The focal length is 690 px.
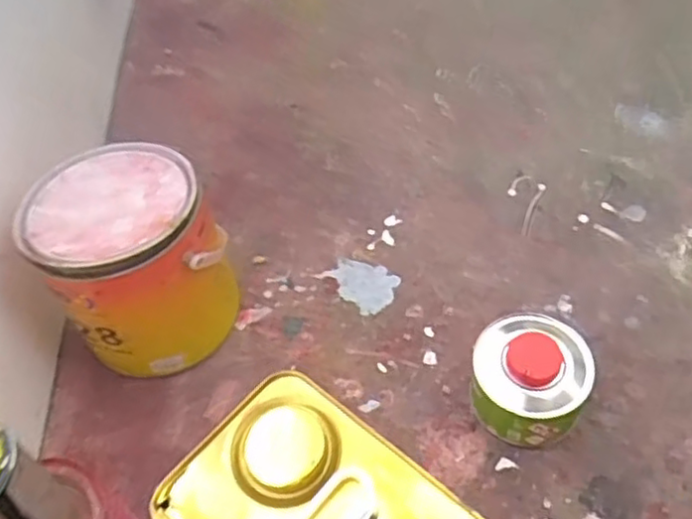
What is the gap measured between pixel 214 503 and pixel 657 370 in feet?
1.507

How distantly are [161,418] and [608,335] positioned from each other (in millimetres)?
441

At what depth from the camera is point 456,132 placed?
87.6cm

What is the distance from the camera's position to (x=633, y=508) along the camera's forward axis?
574 millimetres

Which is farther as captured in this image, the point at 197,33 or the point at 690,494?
the point at 197,33

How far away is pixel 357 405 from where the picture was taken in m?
0.654

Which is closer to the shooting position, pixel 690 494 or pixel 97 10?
pixel 690 494

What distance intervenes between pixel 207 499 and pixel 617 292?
0.503 m

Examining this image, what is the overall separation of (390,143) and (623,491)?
0.487 metres

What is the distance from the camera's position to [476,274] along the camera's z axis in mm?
731

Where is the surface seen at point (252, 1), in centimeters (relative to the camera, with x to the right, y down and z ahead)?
(-15.4, -42.7, 113.3)

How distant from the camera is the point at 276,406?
0.386m

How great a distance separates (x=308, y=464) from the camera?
0.361 metres

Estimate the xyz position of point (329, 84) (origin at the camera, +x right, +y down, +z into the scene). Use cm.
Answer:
(-2.4, -24.9, 97.6)

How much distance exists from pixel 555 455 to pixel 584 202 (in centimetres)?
30.4

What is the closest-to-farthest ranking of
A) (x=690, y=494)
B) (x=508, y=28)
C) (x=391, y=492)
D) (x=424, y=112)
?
(x=391, y=492)
(x=690, y=494)
(x=424, y=112)
(x=508, y=28)

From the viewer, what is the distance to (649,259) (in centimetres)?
72.5

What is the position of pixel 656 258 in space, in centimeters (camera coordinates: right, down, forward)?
(33.0, -0.1, 72.4)

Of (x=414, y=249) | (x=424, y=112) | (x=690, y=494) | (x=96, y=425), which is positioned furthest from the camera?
(x=424, y=112)

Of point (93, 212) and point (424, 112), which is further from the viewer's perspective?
point (424, 112)

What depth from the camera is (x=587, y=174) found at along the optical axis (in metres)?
0.794

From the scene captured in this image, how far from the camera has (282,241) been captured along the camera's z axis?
0.790 meters

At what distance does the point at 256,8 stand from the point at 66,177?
0.580 m
